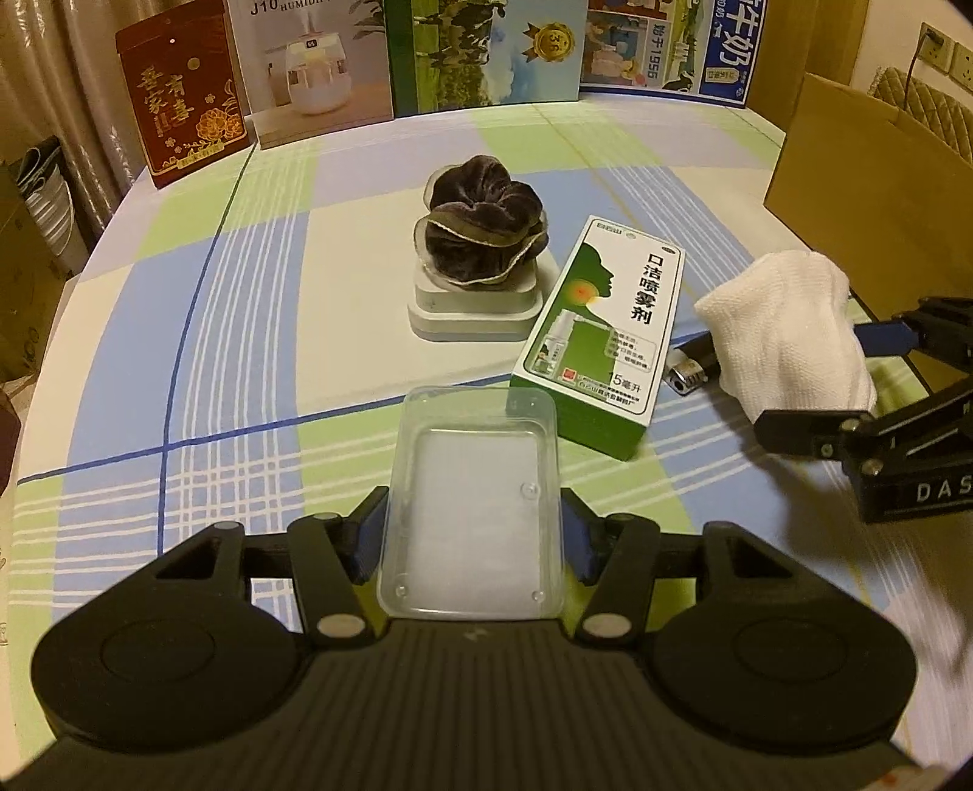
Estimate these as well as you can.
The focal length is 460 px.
Rotate this picture by 180°. Which side is the dark scrunchie on relative to the small dark metal-tipped cylinder seen at (x=694, y=369), left or right?
[A] right
[B] left
Answer: A
The small dark metal-tipped cylinder seen at (x=694, y=369) would fall on which page of a book spread, right or left, if the image is printed mirrored?
[A] left
[B] right
Answer: A
